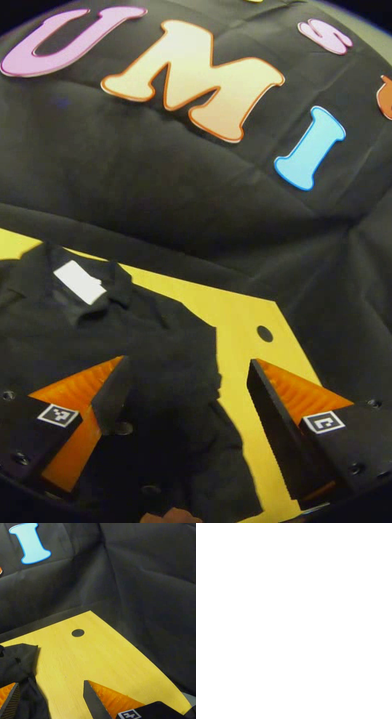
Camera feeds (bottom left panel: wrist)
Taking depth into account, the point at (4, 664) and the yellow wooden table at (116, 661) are thirty-nine centimetres apart.
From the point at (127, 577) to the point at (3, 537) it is seventy-seven centimetres.
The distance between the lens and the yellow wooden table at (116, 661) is forty-one centimetres.
